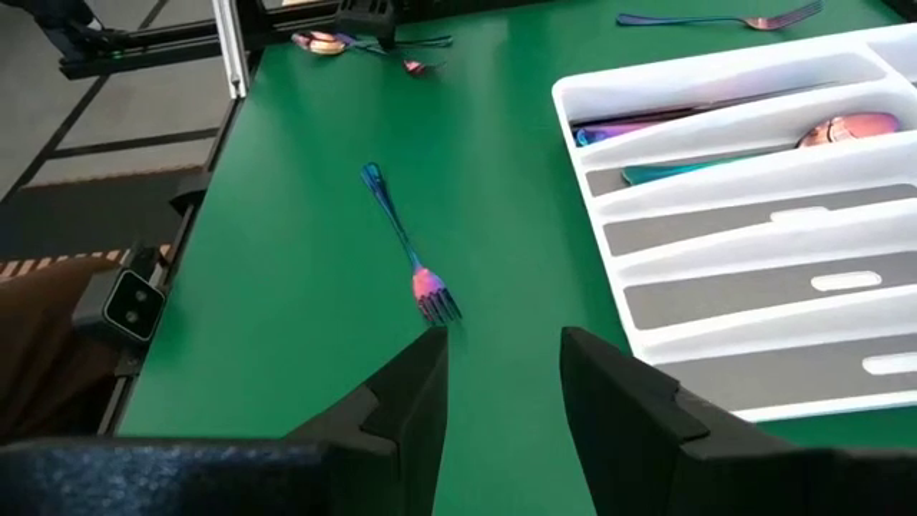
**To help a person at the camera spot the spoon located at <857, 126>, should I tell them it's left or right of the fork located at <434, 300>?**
right

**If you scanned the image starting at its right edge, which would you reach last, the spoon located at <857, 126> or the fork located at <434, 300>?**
the fork

